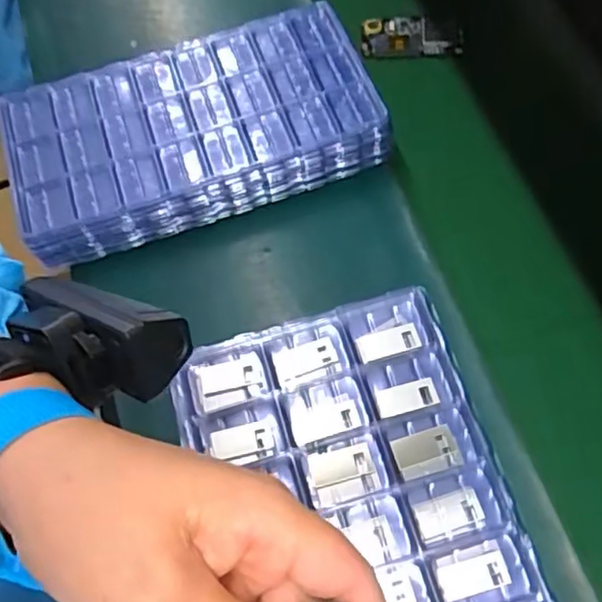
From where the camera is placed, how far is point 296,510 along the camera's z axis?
7.38 inches

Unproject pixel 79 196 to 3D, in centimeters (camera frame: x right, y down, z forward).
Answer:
(-22.6, -10.5, 68.2)

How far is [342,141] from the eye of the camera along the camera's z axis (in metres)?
0.665

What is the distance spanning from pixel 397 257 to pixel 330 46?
281 mm

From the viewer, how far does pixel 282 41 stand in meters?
0.767

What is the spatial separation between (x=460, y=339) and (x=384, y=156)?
0.247m

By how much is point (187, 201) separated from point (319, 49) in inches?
9.60

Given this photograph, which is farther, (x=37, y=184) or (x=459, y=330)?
(x=37, y=184)

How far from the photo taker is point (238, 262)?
2.214 ft

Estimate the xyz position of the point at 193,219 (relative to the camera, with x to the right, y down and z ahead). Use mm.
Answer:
(-111, -83, 680)

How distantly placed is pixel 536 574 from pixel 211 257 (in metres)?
0.458

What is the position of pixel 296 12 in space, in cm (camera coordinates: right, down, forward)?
(-0.2, -33.0, 76.6)

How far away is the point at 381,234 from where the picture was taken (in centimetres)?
63.9

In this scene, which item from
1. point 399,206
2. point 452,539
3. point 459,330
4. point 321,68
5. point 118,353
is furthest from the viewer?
point 321,68

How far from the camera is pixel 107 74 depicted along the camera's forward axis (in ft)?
2.479

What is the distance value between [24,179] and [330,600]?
641mm

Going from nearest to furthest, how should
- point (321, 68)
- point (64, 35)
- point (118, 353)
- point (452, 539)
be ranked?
point (118, 353) → point (452, 539) → point (321, 68) → point (64, 35)

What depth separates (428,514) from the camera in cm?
40.5

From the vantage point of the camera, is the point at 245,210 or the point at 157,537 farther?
the point at 245,210

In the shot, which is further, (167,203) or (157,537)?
(167,203)

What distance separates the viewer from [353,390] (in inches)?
18.01

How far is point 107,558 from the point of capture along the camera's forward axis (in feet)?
0.531
